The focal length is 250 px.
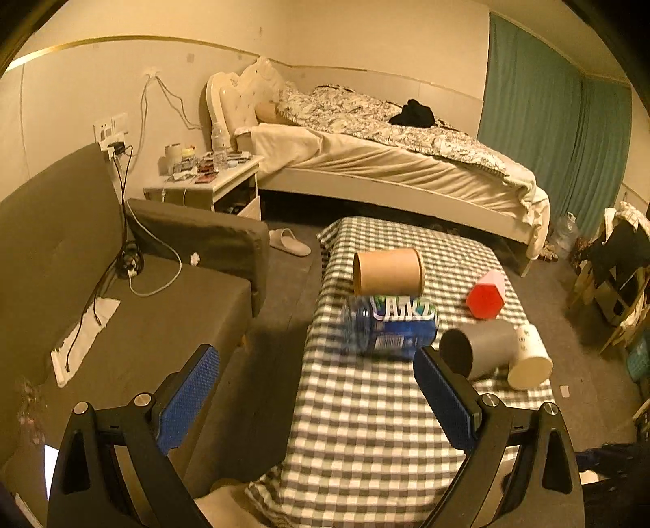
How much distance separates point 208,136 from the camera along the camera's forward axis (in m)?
1.172

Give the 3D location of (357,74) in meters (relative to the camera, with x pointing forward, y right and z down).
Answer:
(1.882, 0.428, -2.062)

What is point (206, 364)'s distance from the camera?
98 mm

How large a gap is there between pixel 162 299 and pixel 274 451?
54.1 centimetres

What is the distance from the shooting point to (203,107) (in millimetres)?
1029

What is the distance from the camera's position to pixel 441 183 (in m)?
1.121

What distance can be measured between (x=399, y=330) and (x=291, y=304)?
80.9 cm

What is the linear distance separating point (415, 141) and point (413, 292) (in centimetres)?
114.5

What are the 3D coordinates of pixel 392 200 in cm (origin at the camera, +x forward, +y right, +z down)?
(121.9, 40.1, -40.9)

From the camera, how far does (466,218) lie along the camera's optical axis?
1.171m

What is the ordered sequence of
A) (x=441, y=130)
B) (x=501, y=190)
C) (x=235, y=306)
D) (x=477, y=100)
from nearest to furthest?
(x=235, y=306), (x=501, y=190), (x=441, y=130), (x=477, y=100)

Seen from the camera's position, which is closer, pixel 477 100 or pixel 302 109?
pixel 302 109

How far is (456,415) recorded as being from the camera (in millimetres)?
67

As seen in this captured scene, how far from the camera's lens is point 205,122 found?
3.619ft

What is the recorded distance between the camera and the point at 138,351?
18.45 inches

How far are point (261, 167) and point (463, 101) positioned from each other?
227.0 cm

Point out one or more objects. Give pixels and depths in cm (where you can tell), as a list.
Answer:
- brown paper cup (388,271): 31.5 cm
- white cup (530,360)
- blue bottle (392,327): 26.0 cm
- grey sofa (122,305): 55.9 cm
- grey cylinder cup (477,347): 23.1 cm
- bed (386,154): 110.8 cm
